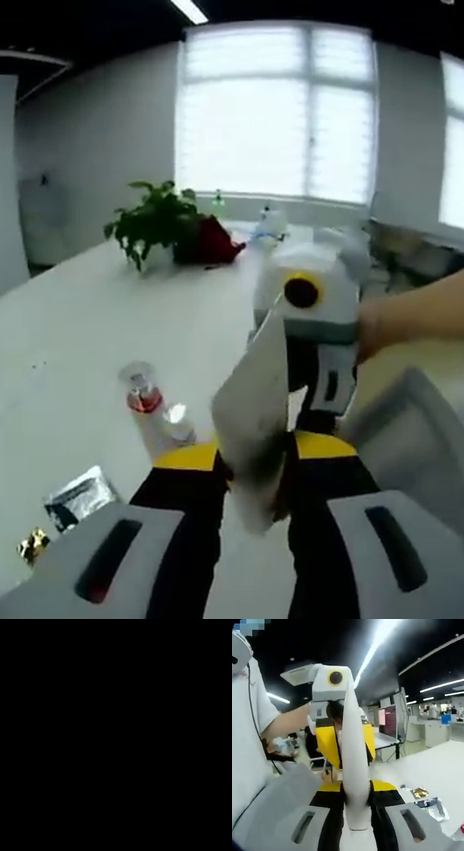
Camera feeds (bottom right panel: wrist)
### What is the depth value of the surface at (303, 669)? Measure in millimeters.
about 1968 millimeters

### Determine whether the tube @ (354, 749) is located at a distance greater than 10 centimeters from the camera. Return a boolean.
false

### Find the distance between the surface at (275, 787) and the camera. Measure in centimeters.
about 20.3 centimeters

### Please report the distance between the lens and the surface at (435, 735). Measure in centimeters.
about 192.2 centimeters

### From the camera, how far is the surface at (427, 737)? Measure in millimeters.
about 2314 millimeters

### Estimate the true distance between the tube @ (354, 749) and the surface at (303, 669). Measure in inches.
about 105.8 inches

